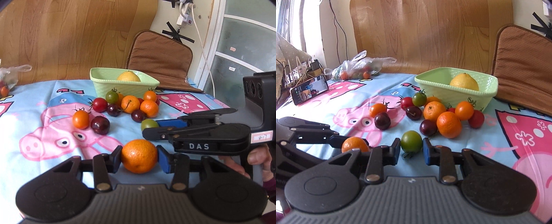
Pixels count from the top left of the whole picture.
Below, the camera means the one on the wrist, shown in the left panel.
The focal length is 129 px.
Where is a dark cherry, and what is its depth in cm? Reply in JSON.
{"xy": [100, 125], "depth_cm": 18.0}
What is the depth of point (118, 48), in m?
0.457
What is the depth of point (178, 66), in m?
0.617
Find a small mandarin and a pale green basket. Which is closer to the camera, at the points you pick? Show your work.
Small mandarin: pixel (139, 156), depth ~ 12.2 cm
Pale green basket: pixel (107, 86), depth ~ 25.9 cm
Compare the depths: 12.2 < 25.9
Answer: small mandarin
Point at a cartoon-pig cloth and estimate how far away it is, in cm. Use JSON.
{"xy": [52, 134], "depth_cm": 15.7}
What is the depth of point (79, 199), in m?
0.046
